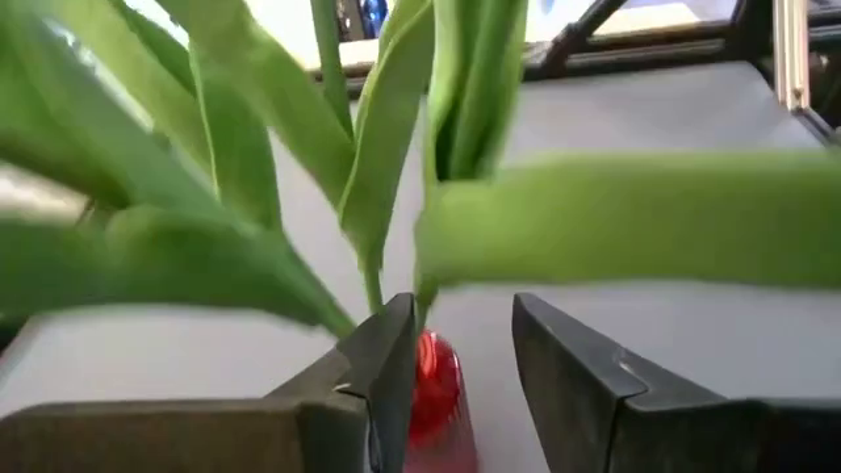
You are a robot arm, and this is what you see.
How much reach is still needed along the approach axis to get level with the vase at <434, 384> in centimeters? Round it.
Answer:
I'd say 4 cm.
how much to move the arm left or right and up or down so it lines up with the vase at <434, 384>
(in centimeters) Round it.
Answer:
1 cm to the left and 5 cm down in the end effector's frame.
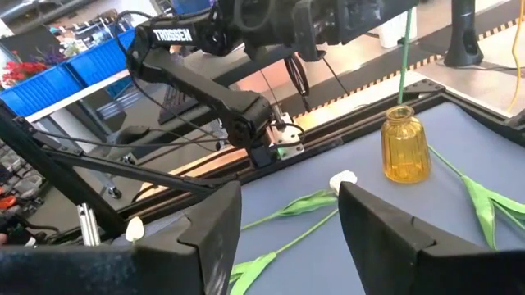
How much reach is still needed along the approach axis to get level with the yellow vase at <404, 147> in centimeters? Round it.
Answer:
I'd say 25 cm.
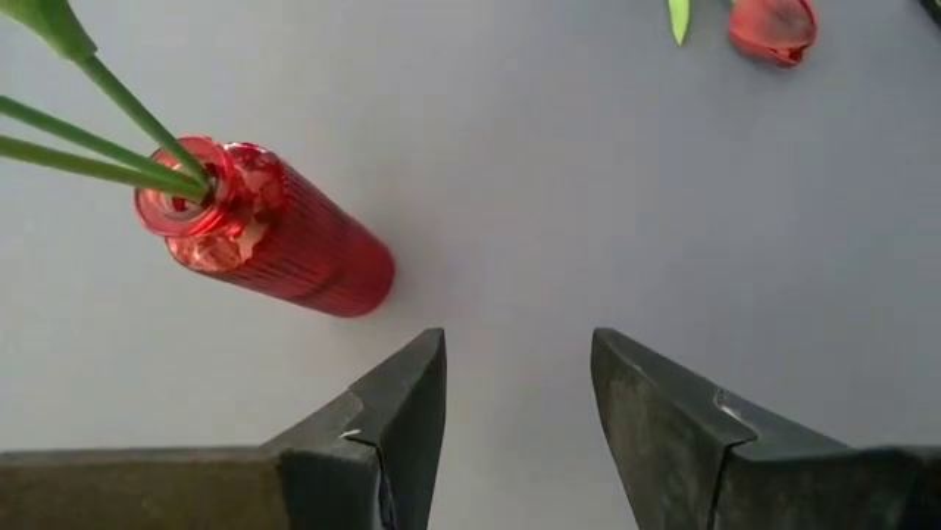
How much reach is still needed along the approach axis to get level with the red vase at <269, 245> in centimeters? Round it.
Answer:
I'd say 7 cm.
